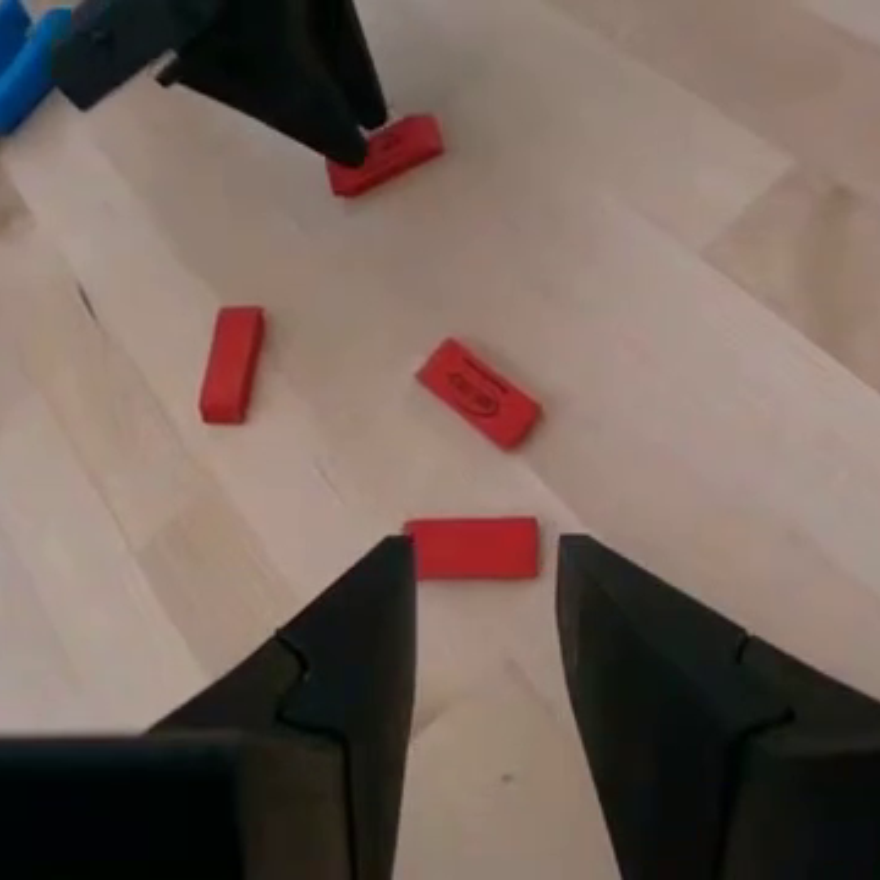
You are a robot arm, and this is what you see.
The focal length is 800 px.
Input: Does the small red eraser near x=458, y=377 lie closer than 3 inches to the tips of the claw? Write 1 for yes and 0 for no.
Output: 0
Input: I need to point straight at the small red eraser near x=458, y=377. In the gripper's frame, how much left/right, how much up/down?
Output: right 0.1 inches, down 1.0 inches
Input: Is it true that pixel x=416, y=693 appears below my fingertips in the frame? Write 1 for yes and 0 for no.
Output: 1
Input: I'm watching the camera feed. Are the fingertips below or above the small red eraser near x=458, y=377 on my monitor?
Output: below
